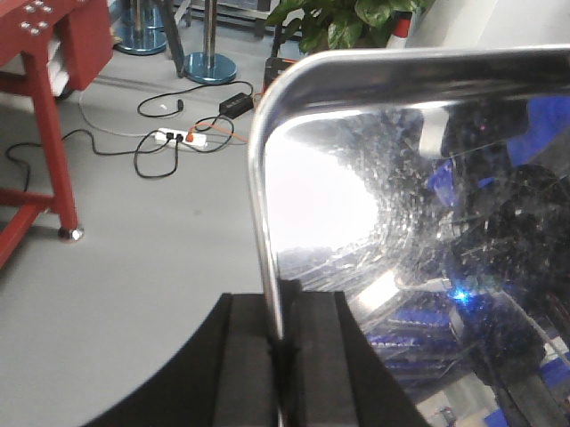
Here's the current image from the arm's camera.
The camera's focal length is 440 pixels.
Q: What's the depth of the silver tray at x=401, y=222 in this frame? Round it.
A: around 0.18 metres
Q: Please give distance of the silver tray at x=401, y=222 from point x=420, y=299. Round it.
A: around 0.03 metres
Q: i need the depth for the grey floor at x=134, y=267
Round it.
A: around 1.42 metres
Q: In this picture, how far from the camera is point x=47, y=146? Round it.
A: around 1.36 metres
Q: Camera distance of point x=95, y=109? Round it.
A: around 2.12 metres
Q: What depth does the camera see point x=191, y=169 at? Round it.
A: around 1.81 metres
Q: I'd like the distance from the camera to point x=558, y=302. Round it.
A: around 0.21 metres
